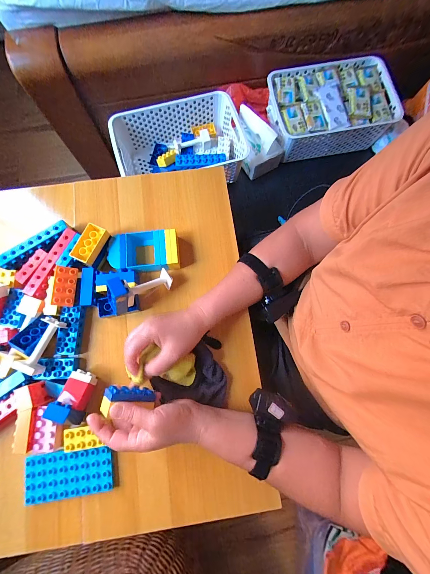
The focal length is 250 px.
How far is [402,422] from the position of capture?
22.4cm

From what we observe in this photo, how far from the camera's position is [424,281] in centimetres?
21.1

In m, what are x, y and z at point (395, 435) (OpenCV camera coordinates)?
(0.169, 0.139, 0.229)

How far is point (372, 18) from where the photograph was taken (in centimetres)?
63.2

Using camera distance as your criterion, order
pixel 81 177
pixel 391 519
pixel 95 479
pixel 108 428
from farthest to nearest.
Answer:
pixel 81 177 > pixel 95 479 > pixel 108 428 > pixel 391 519

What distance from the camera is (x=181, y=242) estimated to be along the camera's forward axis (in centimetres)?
45.7

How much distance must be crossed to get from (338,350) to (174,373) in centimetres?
22.7

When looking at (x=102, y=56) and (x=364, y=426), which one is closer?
(x=364, y=426)

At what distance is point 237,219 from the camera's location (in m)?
0.72

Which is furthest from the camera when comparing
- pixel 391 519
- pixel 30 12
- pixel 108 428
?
pixel 30 12

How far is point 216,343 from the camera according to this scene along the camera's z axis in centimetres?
42.0

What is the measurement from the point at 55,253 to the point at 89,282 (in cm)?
8.1

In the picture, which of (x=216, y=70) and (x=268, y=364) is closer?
(x=268, y=364)

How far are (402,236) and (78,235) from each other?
456mm

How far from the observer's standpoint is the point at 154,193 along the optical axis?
48.0 centimetres

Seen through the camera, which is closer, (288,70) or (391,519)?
(391,519)

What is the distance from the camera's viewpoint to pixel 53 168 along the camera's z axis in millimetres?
1194

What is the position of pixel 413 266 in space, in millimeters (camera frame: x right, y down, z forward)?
(176, -18, 217)

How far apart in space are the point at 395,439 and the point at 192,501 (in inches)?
12.25

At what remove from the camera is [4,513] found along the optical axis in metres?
0.37

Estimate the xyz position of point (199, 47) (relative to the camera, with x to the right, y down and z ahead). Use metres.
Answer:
(-0.040, -0.606, 0.621)

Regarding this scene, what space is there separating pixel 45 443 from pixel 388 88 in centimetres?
109.2

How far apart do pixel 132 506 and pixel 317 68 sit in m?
1.04
